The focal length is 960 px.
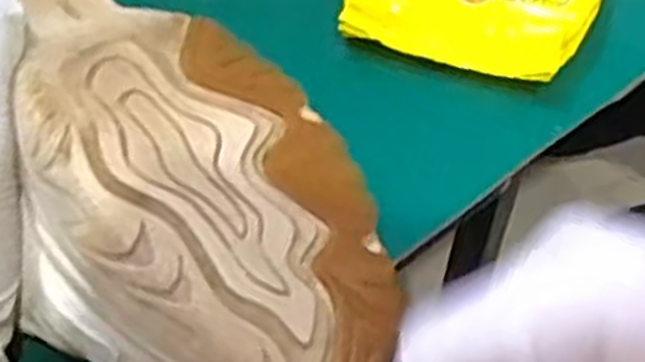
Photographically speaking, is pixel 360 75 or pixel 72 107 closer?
pixel 72 107

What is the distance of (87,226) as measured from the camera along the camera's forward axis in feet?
0.816

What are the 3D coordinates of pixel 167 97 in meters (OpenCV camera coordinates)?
(-0.046, -0.025, 0.288)

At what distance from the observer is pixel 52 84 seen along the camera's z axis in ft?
0.883

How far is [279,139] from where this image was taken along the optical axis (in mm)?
301

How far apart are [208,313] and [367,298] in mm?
60

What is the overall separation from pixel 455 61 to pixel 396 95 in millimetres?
29

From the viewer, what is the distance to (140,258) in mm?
245

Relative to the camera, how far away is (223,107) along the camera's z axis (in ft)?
0.978

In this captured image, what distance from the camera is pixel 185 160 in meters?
0.271

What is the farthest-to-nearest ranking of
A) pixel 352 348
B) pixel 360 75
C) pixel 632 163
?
pixel 632 163
pixel 360 75
pixel 352 348

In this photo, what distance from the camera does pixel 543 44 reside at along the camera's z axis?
40.1cm

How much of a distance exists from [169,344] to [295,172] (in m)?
0.070

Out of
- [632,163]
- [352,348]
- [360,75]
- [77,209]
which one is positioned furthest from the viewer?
[632,163]

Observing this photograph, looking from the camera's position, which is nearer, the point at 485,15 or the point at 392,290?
the point at 392,290

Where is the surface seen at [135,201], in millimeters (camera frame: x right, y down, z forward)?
(-49, 5, 253)

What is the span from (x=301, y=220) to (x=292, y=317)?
1.33 inches

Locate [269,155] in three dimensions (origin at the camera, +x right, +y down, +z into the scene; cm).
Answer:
(-1.6, -0.8, 29.6)

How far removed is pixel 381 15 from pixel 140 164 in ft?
0.580

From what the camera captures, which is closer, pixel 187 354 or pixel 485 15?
pixel 187 354

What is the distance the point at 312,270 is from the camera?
28.3 cm

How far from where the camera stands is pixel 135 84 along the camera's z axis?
0.934 ft

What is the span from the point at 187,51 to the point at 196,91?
19mm
